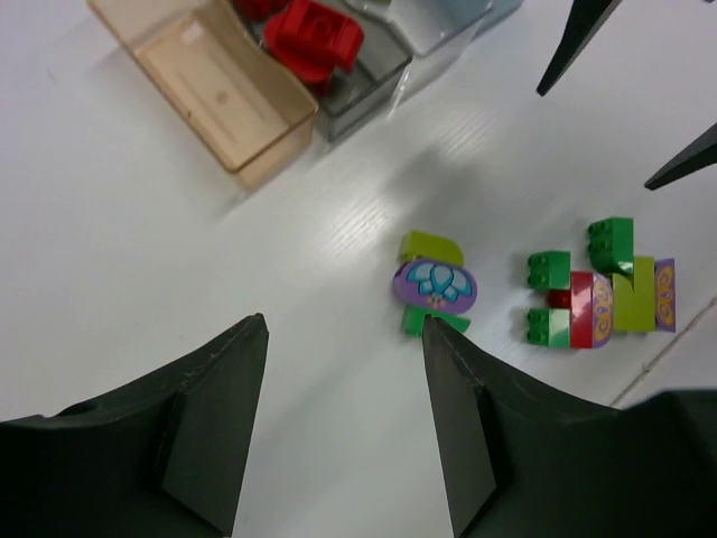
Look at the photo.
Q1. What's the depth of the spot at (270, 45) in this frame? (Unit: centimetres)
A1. About 33.8 cm

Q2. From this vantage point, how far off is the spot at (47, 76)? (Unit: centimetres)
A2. About 35.2 cm

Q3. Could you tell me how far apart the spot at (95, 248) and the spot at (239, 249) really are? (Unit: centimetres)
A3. About 11.2 cm

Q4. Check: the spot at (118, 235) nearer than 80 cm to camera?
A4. Yes

